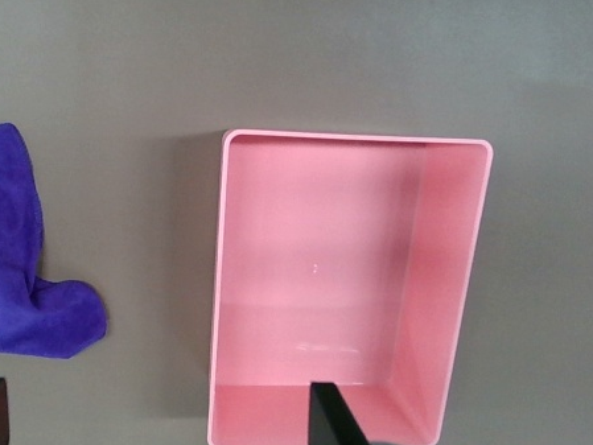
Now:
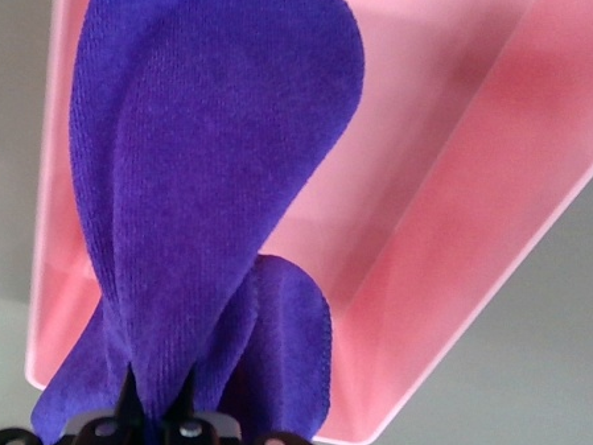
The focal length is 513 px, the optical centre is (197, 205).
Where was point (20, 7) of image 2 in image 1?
[168, 221]
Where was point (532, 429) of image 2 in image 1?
[566, 440]
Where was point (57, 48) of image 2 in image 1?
[219, 230]
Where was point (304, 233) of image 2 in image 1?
[349, 315]
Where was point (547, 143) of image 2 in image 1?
[455, 223]
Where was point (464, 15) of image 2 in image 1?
[394, 173]
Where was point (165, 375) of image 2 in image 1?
moved
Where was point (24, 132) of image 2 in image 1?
[172, 291]
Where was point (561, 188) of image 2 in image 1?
[468, 241]
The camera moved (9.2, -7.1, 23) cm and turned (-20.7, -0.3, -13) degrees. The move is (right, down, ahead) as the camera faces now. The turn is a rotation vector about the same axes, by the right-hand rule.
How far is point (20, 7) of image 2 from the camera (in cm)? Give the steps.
Match in image 1: (168, 221)
Lens distortion: small
Corrected for the turn = (168, 221) rotated by (20.7, 0.3, 13) degrees = (188, 24)
Shift in x = 188 - 20 = 168 px
Pixels from centre = 188 - 197 = -9 px
Depth = (focal length × move right - pixels from centre × move ahead) / shift = (513 × 9.2 - (-9) × 23) / 168 = (4719.6 - (-207)) / 168 = 4926.6 / 168 = 29.3 cm
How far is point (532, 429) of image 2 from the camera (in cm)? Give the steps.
Match in image 1: (566, 440)
Lens distortion: small
Corrected for the turn = (566, 440) rotated by (20.7, 0.3, 13) degrees = (492, 308)
Shift in y = 308 - 429 = -121 px
Pixels from centre = 308 - 205 = 103 px
Depth = (focal length × move down - pixels from centre × move ahead) / shift = (513 × (-7.1) - 103 × 23) / (-121) = (-3642.3 - 2369) / (-121) = -6011.3 / (-121) = 49.7 cm
